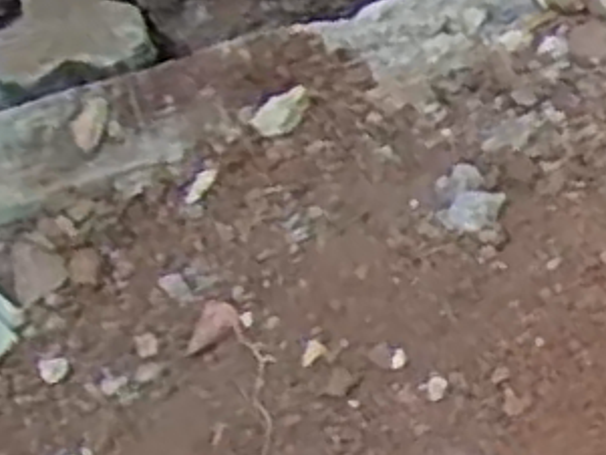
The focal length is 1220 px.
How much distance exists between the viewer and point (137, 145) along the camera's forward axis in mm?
1368

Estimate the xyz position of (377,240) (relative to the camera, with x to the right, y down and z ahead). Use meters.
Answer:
(0.070, 0.012, 1.140)

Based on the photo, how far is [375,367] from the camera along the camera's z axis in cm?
102.6

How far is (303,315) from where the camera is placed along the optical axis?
113.9 centimetres

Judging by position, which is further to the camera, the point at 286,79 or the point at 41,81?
the point at 41,81

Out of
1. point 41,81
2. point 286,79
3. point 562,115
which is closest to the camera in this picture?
point 562,115

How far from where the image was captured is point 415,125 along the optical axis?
50.85 inches

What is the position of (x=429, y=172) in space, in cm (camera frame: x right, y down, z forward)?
(12.8, -5.6, 123.2)

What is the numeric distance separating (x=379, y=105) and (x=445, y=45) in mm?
110

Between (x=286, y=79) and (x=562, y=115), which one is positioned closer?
(x=562, y=115)

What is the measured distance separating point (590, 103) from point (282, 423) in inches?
17.87

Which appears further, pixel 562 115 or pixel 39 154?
pixel 39 154

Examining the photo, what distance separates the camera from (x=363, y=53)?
4.492 ft

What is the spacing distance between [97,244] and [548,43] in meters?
0.53

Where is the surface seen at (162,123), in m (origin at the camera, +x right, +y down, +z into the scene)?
(-0.153, -0.113, 1.371)

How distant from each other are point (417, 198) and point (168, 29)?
19.98 inches

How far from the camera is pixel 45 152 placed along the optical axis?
138.6cm

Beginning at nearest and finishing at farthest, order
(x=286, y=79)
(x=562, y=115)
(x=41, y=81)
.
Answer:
(x=562, y=115), (x=286, y=79), (x=41, y=81)

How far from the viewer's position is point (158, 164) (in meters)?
1.35

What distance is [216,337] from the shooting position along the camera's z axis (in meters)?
1.16

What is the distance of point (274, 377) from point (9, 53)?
2.097 feet

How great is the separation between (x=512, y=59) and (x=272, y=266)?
0.35 meters

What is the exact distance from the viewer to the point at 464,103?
129.8 cm
